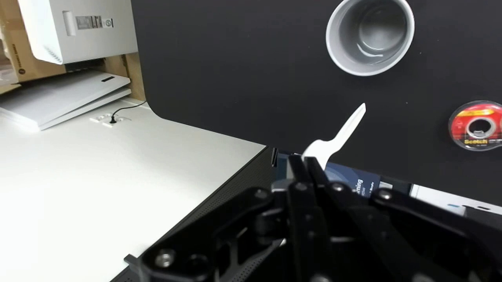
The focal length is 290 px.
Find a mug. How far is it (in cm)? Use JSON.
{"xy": [349, 39], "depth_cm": 36.8}
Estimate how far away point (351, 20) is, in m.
0.364
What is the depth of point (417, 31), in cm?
38.1
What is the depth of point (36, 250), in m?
0.893
